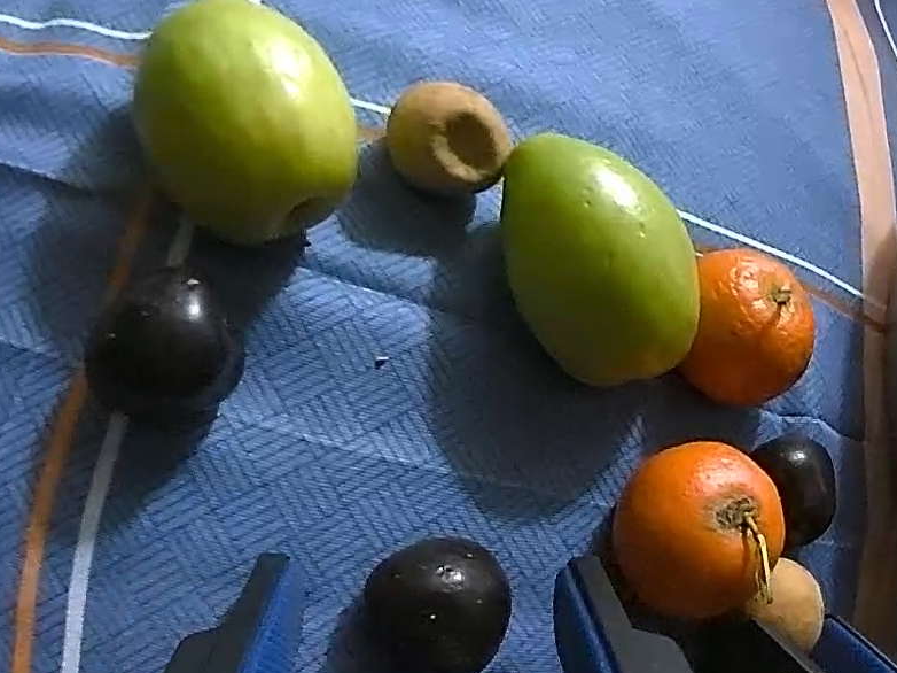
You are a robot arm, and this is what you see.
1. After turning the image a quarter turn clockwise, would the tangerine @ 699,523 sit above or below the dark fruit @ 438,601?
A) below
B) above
A
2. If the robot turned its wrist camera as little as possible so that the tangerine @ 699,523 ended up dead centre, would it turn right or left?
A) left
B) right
B
